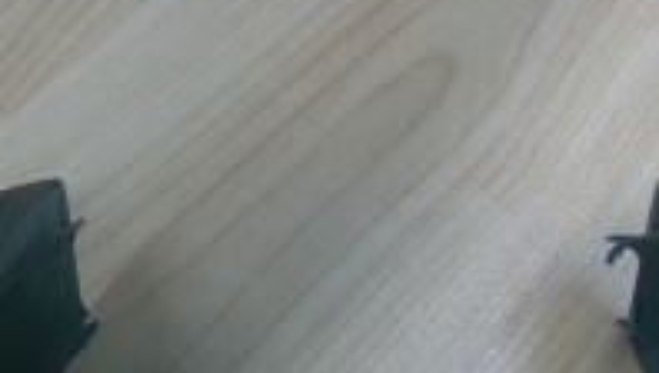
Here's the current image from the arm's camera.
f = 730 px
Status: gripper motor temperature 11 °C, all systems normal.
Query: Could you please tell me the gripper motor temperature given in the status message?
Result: 11 °C
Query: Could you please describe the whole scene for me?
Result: The view looks onto a pale, wood-grained surface with long streaks running diagonally across it. Dark gripper fingers reach in from the left and right edges, and no objects lie between them.
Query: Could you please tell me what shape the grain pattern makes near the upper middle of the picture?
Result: It forms a long, narrow loop with a rounded tip.
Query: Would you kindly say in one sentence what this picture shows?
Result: It shows a light wood-grain surface with nothing on it, seen between the two dark fingers of a gripper.
Query: What is the depth value of the bare table @ (301, 44)? A rough figure will do.
Result: About 13 cm
